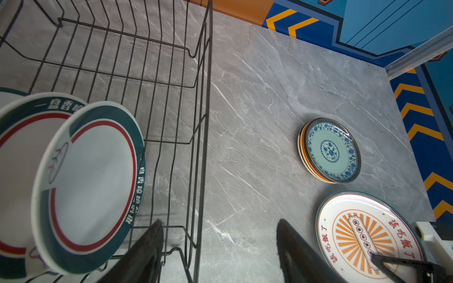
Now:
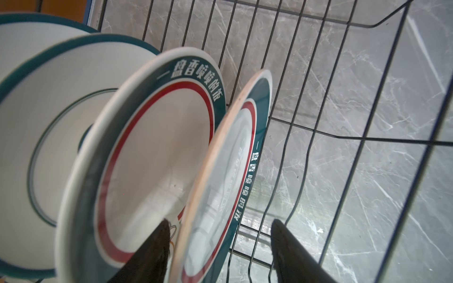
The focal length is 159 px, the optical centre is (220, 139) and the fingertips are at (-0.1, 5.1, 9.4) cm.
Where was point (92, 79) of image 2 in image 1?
out of view
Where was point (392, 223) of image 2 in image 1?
[238, 190]
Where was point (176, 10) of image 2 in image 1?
[63, 79]
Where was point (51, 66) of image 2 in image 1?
out of view
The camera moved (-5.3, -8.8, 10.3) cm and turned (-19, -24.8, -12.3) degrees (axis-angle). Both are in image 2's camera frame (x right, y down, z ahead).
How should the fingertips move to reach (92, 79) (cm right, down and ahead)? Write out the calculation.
Match in image 1: out of view, so can't triangulate
Estimated depth ≈ 10.6 cm
Right of the camera ≈ -8.5 cm
Down from the camera ≈ -3.7 cm
From the fingertips = (right, down, depth) − fingertips = (-8.5, -3.7, 10.6) − (-0.1, 5.1, 9.4) = (-8.4, -8.8, 1.2) cm
Between the fingers? no
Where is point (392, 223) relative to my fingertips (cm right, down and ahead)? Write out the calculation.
Match in image 1: (238, 190)
Lens distortion: small
Without the rotation = (238, 190) rotated by (19, 24.8, 12.3) degrees = (306, 149)
Disparity in x = 306 − 392 = -86 px
Pixels from centre = 306 − 220 = 86 px
Depth = (focal length × move right − pixels from centre × move ahead) ÷ disparity = (159 × (-5.3) − 86 × 10.3) ÷ (-86) = (-842.7 − 885.8) ÷ (-86) = -1728.5 ÷ (-86) = 20.1 cm
Right of the camera ≈ 21.8 cm
Down from the camera ≈ 10.0 cm
From the fingertips = (right, down, depth) − fingertips = (21.8, 10.0, 20.1) − (-0.1, 5.1, 9.4) = (21.9, 4.9, 10.7) cm
Between the fingers? no
